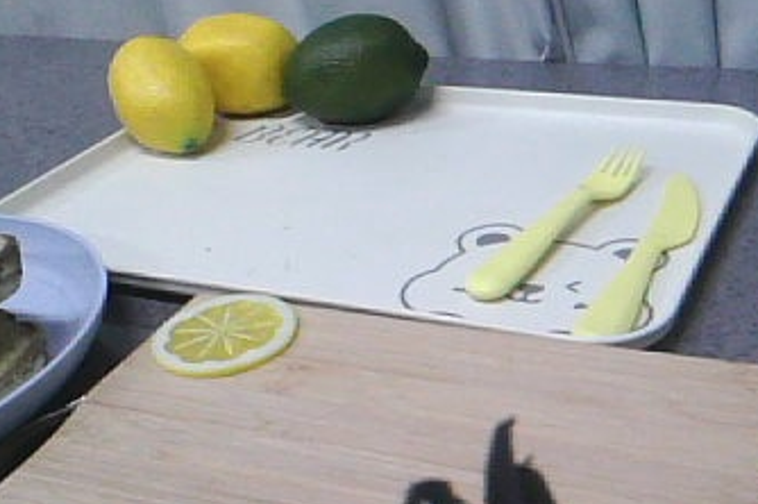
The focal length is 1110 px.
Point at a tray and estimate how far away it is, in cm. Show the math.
Position in the image: (371, 219)
Edge pixels: (34, 181), (714, 227)
Apparent span = √((714 − 34)² + (227 − 181)²) = 682 px
Actual span ≈ 37.2 cm
Distance = focal length × actual span / apparent span = 1110 × 37.2 / 682 = 60.5 cm
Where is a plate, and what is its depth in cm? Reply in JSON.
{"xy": [64, 275], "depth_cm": 51.7}
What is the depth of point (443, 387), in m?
0.415
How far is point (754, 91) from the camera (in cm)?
69.9
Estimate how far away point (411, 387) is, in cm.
41.7
